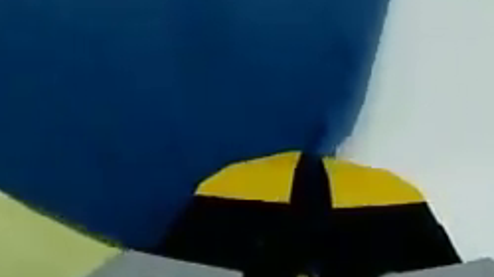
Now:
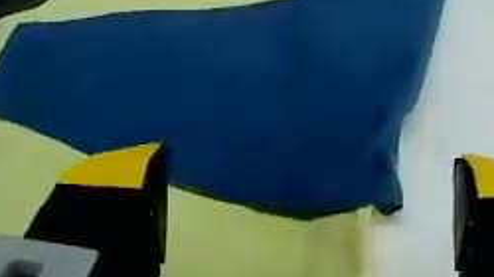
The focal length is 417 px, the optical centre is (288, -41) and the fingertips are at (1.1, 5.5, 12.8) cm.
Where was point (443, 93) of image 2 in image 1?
[391, 80]
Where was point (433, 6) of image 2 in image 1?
out of view
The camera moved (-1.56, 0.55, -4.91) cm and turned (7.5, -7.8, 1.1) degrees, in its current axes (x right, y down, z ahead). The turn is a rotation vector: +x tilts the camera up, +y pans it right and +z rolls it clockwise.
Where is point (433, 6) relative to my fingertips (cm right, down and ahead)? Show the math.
Match in image 1: out of view, so can't triangulate
Depth: about 22.2 cm
Right of the camera: about 8.1 cm
Down from the camera: about 2.7 cm
Offset = (right, down, depth) - fingertips = (8.1, 2.7, 22.2) - (1.1, 5.5, 12.8) = (7.0, -2.8, 9.4) cm
Would closing now pinch that exact spot? no
